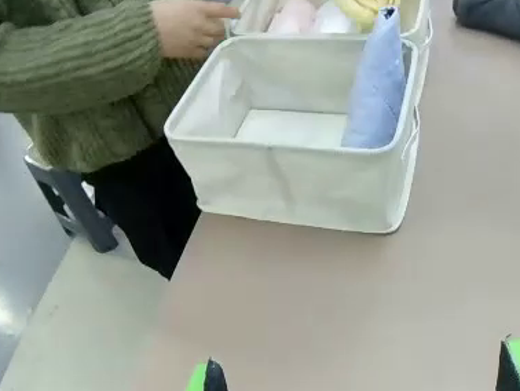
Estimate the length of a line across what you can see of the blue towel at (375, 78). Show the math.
Physical span ≈ 5.9 cm
Edges: (357, 74), (404, 84)
Span in the image = √((404 − 357)² + (84 − 74)²) = 48 px
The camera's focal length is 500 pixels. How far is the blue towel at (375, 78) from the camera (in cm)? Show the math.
Depth = focal length × physical span ÷ span in the image = 500 × 5.9 ÷ 48 = 61.5 cm
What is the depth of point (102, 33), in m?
0.495
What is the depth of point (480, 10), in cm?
81.0
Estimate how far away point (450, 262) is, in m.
0.571
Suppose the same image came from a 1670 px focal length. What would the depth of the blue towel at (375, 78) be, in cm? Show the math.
Depth = focal length × physical span ÷ span in the image = 1670 × 5.9 ÷ 48 = 205.3 cm
